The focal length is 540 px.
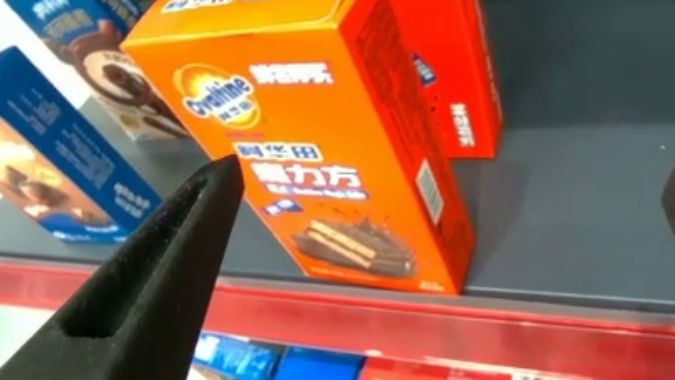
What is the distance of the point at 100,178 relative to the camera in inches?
16.00

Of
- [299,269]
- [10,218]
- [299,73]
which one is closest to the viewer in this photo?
[299,73]

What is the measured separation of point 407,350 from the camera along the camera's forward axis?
0.326m

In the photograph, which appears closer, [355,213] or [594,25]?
[355,213]

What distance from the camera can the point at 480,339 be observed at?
294mm

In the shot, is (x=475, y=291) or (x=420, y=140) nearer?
(x=420, y=140)

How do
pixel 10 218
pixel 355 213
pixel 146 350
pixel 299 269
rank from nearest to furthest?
pixel 146 350
pixel 355 213
pixel 299 269
pixel 10 218

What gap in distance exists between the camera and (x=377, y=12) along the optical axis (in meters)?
0.198

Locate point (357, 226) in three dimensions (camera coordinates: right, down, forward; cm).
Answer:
(1.1, 1.8, 26.8)

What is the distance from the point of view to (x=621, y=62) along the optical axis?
1.221 feet

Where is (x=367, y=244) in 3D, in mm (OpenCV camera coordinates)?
(16, 28, 279)

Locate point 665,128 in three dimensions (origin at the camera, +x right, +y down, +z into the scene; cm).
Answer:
(20.7, -3.9, 31.8)

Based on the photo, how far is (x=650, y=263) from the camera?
265 millimetres

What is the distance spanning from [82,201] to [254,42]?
0.845 ft

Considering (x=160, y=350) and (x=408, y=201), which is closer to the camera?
(x=160, y=350)

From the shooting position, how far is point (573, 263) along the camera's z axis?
28.3 centimetres

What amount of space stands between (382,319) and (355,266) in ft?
0.131

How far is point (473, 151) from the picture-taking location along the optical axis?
1.159 ft

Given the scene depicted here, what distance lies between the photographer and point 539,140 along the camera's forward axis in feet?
1.157

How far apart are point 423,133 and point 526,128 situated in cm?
15.7

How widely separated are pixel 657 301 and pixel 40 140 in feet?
1.228

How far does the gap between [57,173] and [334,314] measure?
207 millimetres

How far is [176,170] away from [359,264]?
0.239m
